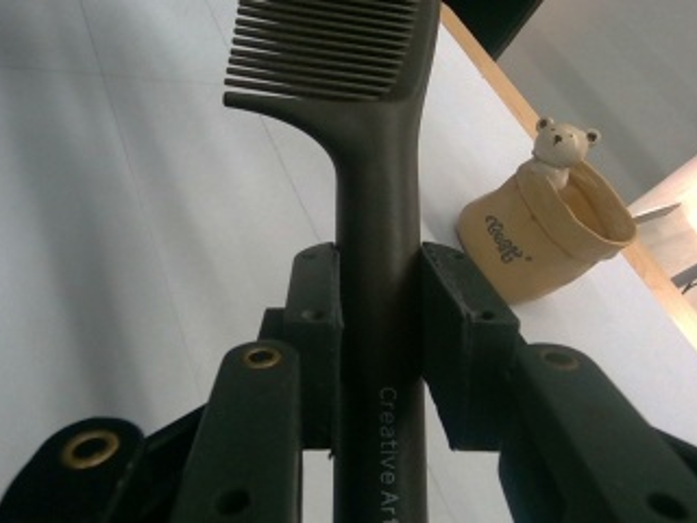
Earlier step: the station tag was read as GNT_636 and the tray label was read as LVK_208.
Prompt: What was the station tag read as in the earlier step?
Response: GNT_636

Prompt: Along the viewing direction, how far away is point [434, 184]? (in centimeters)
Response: around 36.3cm

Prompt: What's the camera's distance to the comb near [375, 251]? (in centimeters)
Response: around 8.5cm

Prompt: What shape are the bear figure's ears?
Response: The bear's ears are small and rounded.

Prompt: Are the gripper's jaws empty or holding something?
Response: The jaws are closed around a dark handle and holding it.

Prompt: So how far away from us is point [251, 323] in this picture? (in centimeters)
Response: around 22.8cm

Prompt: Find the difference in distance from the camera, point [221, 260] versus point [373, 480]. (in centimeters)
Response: around 16.1cm

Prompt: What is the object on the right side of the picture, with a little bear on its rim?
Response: A tan cup-shaped container

